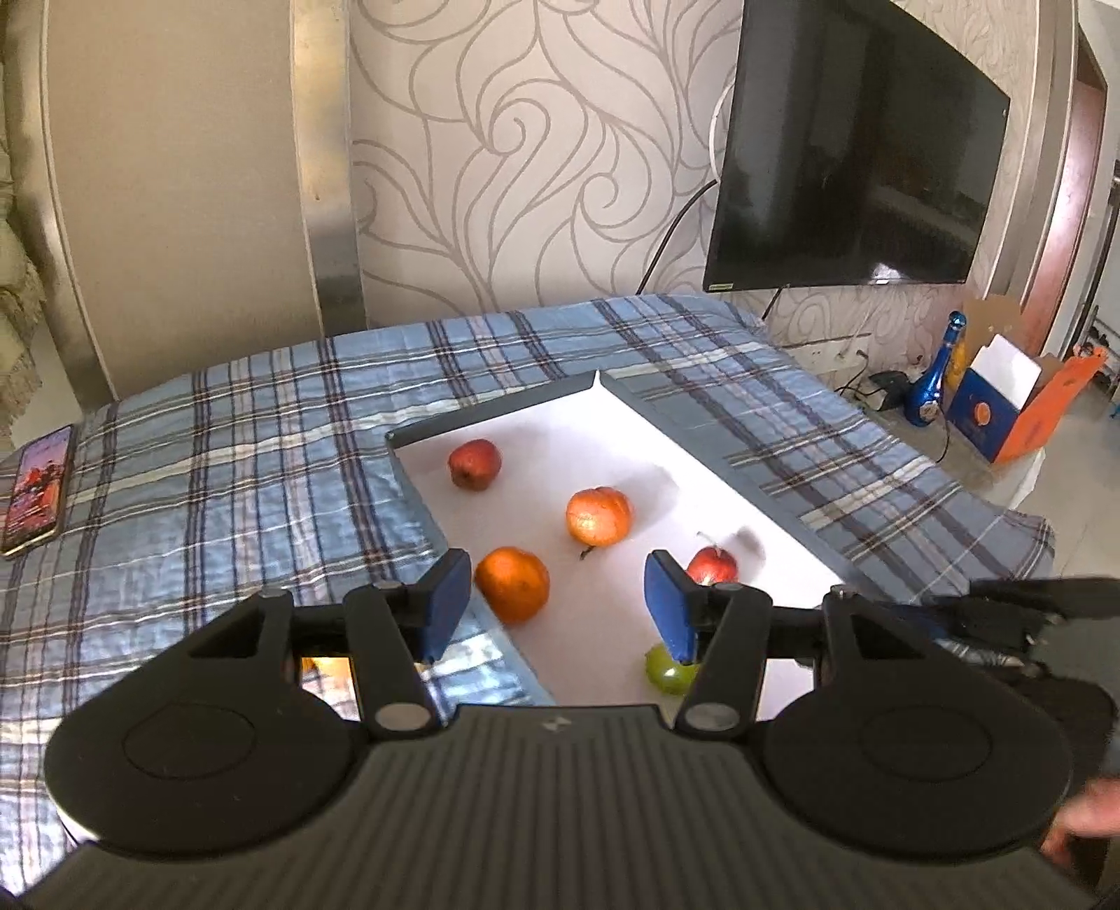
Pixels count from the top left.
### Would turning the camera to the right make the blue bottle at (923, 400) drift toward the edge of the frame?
No

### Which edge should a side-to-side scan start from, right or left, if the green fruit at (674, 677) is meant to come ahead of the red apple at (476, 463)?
Right

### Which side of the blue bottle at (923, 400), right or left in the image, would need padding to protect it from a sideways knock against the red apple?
Left

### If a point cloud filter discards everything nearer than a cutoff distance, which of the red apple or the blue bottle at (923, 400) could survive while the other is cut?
The blue bottle

